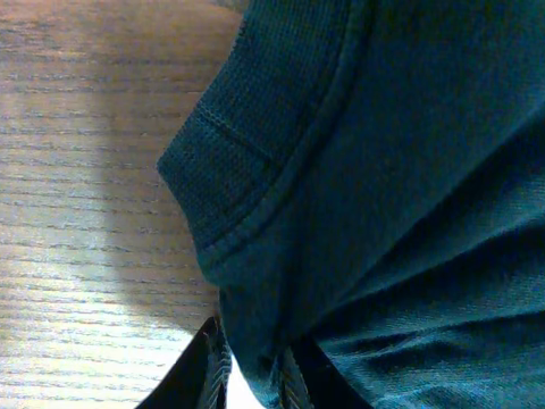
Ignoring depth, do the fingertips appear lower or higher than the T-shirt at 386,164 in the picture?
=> lower
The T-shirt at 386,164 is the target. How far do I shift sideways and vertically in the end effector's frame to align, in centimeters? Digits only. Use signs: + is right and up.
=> (3.1, 4.5)
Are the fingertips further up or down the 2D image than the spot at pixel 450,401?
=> up
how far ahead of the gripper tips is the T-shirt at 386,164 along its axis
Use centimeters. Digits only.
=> 0.6
